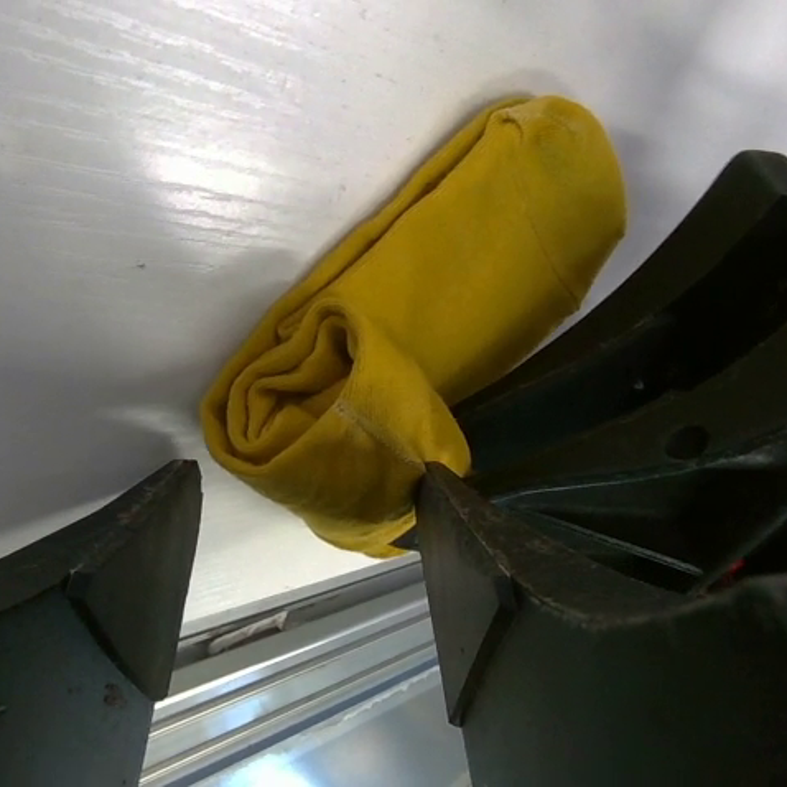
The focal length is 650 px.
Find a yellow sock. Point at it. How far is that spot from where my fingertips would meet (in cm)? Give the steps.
Where the fingertips would meet: at (306, 471), depth: about 14.9 cm
Yellow sock: at (443, 292), depth: about 15.2 cm
Forward = object depth - fingertip depth = 15.2 - 14.9 = 0.3 cm
Right of the fingertips: about 3.2 cm
Down from the fingertips: about -4.2 cm
Straight-line distance = sqrt(forward^2 + right^2 + down^2) = sqrt(0.3^2 + 3.2^2 + (-4.2)^2) = 5.3 cm
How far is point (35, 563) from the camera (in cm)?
8.6
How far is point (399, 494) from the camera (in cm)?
15.2
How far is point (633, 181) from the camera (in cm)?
19.6
